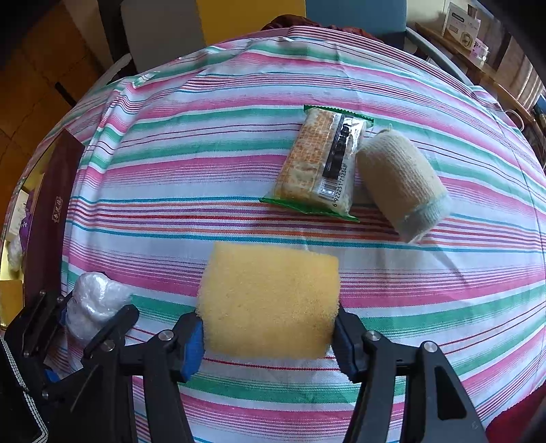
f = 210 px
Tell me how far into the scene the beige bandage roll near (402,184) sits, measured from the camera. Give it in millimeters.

roughly 99 millimeters

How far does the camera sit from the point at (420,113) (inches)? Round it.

roughly 6 inches

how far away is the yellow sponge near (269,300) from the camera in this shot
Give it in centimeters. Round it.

roughly 9 centimeters

